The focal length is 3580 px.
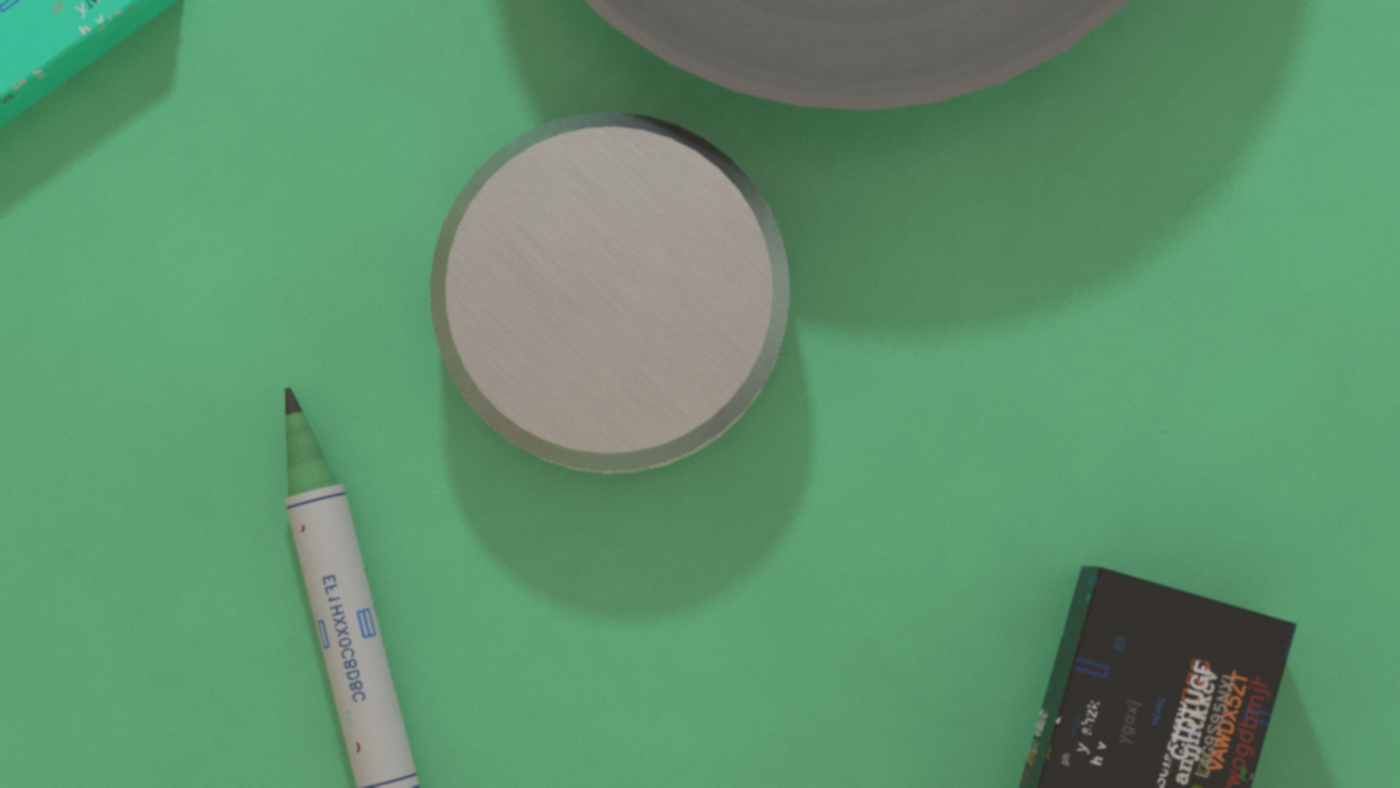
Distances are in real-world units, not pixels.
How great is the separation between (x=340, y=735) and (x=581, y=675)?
60 millimetres

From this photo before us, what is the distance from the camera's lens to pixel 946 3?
0.862 metres

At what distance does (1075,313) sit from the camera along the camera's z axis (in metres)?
0.875

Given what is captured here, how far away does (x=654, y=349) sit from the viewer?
840mm

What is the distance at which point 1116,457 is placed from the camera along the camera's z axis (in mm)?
874

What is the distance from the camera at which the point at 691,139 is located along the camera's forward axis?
2.769ft

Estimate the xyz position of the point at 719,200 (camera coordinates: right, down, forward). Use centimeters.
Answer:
(0.5, -4.5, 84.1)

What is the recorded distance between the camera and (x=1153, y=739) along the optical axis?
0.830m

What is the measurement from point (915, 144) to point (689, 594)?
0.404ft

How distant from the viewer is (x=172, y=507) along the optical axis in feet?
2.865

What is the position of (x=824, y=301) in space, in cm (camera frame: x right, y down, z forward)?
(3.0, -2.3, 87.5)

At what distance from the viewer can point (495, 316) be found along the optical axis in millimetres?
840

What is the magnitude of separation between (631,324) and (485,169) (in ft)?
0.166

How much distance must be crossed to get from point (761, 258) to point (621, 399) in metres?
0.047
